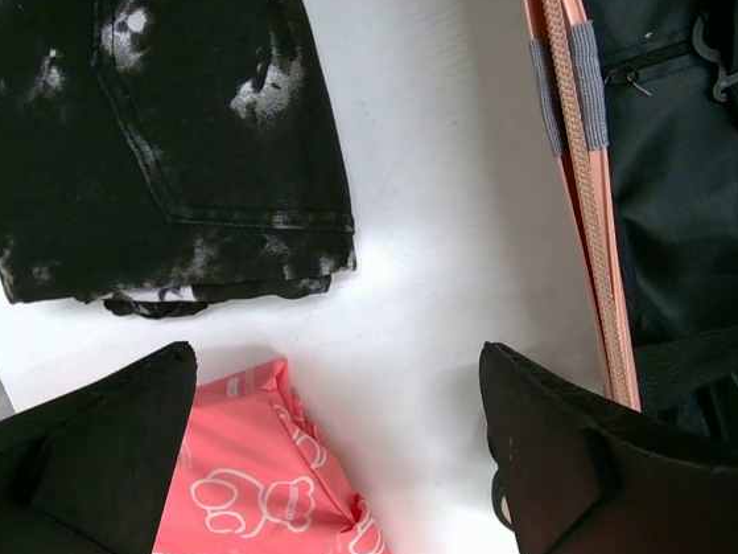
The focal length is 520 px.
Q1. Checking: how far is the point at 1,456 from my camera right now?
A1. approximately 2.7 in

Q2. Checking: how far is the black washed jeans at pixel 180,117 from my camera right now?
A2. approximately 8.6 in

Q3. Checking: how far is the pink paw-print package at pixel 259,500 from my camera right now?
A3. approximately 10.2 in

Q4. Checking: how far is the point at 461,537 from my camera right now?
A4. approximately 11.7 in

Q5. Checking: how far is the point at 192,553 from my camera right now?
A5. approximately 11.4 in

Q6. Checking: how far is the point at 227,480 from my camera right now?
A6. approximately 10.4 in

